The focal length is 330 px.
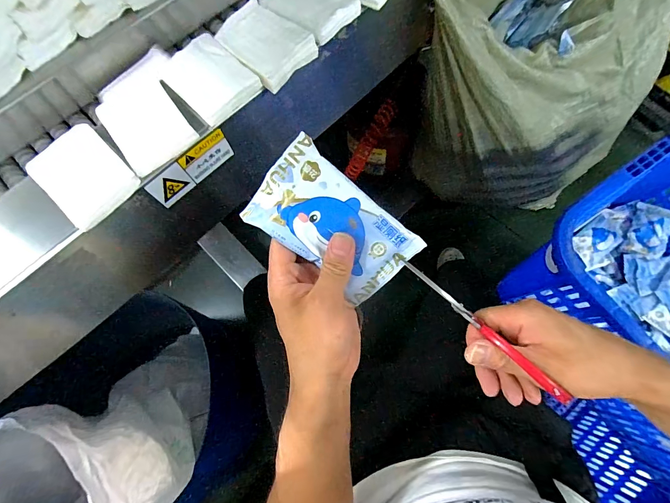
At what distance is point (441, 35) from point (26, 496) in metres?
1.153

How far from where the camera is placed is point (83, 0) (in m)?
0.387

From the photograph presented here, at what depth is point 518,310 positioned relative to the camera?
0.300m

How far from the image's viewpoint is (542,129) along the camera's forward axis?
66.9cm

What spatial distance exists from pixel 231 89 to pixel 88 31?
0.731ft

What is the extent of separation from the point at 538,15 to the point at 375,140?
1.606ft

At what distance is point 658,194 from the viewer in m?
0.759

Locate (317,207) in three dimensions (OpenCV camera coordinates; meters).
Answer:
(-0.015, -0.036, 0.276)

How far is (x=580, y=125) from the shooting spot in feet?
2.364

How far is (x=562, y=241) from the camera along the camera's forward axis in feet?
1.719

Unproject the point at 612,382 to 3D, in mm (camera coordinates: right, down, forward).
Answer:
(222, 104, 267)

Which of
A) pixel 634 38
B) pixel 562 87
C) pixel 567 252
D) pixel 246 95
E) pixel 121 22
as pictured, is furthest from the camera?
pixel 634 38

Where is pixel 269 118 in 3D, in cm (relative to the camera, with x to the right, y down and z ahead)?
(-8.2, -16.7, 42.0)

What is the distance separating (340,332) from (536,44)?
75.6 cm

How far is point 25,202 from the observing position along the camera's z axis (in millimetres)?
442

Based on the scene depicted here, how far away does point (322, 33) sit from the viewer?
1.247ft

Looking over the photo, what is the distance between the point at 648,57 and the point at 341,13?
798 mm

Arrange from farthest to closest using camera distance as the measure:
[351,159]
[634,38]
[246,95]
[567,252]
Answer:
1. [351,159]
2. [634,38]
3. [567,252]
4. [246,95]

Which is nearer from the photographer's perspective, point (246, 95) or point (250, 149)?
point (246, 95)

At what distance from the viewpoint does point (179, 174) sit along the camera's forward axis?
37.1 cm

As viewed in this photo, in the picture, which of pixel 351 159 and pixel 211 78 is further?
pixel 351 159

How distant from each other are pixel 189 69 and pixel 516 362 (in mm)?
435

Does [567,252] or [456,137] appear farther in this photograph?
[456,137]
